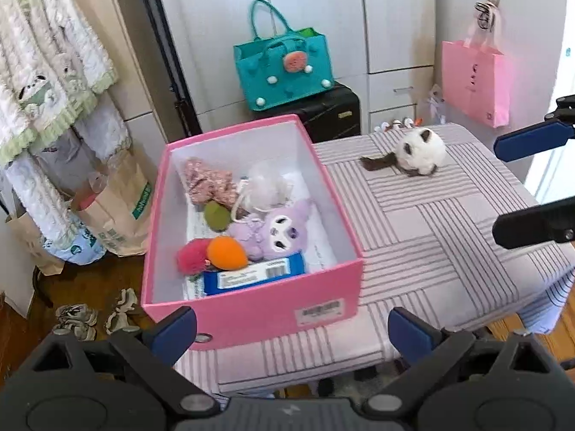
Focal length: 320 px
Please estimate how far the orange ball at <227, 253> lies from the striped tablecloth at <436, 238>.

28 cm

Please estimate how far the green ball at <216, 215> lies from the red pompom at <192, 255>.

8 cm

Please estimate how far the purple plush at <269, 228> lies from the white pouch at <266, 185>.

6 cm

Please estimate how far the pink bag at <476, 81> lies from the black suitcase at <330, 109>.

55 cm

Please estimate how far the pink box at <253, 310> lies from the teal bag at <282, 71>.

85 cm

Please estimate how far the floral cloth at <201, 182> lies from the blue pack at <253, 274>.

17 cm

